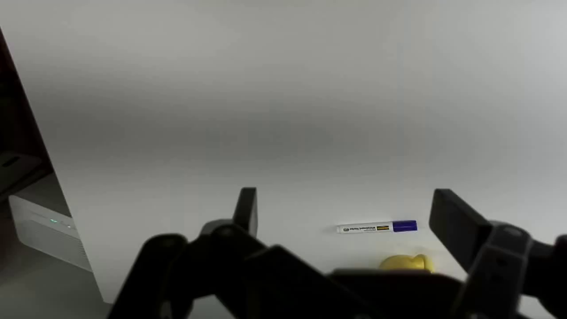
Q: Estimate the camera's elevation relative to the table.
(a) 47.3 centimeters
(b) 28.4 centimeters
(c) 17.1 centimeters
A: a
